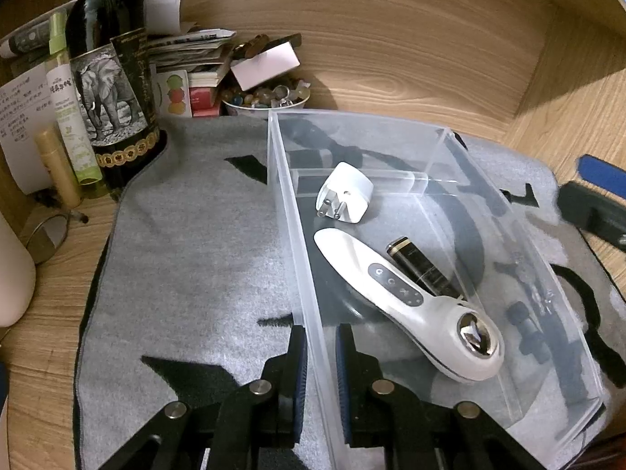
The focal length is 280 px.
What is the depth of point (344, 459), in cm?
7.3
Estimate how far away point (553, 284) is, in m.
0.127
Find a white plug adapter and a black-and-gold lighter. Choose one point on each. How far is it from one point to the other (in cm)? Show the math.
White plug adapter: at (345, 192), depth ≈ 20.0 cm
Black-and-gold lighter: at (422, 265), depth ≈ 19.5 cm
Difference in the image plane ≈ 7.8 cm
Depth difference = 20.0 − 19.5 = 0.5 cm
Total distance = √(difference in the image plane² + depth difference²) = √(7.8² + 0.5²) = 7.8 cm
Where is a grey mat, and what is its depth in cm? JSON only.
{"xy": [187, 265], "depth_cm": 18.1}
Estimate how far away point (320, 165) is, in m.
0.220
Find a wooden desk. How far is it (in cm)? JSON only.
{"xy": [412, 38], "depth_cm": 28.5}
